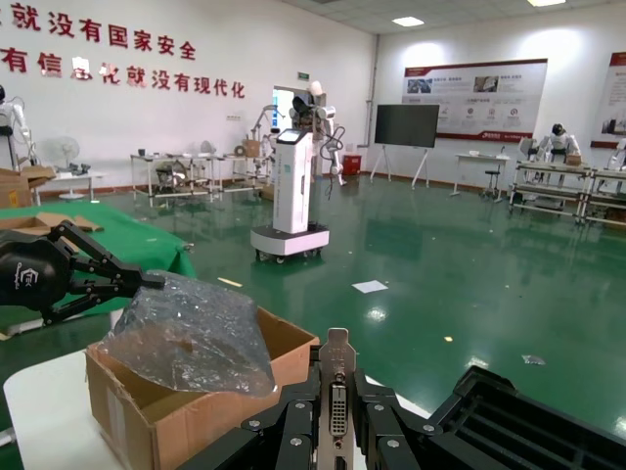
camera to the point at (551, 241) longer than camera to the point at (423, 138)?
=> No.
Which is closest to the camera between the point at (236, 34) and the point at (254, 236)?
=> The point at (254, 236).
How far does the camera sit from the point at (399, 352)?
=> 2.22 m.
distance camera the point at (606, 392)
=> 1.96 m.
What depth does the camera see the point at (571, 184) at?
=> 5.82 m.
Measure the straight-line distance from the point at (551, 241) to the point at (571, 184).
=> 1.83 m.
